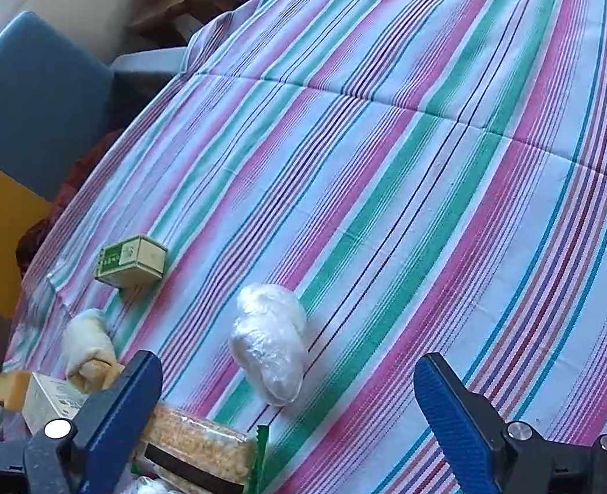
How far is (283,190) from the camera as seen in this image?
252 millimetres

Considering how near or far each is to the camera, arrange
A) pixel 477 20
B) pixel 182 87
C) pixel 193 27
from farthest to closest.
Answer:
1. pixel 193 27
2. pixel 182 87
3. pixel 477 20

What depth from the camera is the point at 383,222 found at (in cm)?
20.0

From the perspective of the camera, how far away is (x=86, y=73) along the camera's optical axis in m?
0.712

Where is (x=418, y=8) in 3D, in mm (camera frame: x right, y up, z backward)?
(106, 215, -261)

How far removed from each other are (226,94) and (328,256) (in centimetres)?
24.2

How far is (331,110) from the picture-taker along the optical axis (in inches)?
10.31

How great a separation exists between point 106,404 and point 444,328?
14.3 cm

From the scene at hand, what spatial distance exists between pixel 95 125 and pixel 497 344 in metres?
0.951

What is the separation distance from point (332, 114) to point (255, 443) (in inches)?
8.92

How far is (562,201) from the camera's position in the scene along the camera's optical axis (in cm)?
14.8

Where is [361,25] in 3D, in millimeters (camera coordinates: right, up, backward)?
(57, 208, -291)

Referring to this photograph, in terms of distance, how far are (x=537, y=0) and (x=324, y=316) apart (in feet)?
1.005

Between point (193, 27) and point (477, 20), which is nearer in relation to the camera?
point (477, 20)

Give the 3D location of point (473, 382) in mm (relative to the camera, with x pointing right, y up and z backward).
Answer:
(77, -59, -140)

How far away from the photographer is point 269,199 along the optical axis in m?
0.256

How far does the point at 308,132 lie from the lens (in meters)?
0.263

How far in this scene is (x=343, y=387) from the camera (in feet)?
0.560

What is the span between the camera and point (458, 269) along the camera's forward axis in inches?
6.51

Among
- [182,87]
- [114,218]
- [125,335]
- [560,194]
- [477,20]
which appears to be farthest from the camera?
[182,87]

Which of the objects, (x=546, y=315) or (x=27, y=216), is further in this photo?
(x=27, y=216)

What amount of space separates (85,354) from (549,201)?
330 millimetres

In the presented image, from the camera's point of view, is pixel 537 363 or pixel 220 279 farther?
pixel 220 279
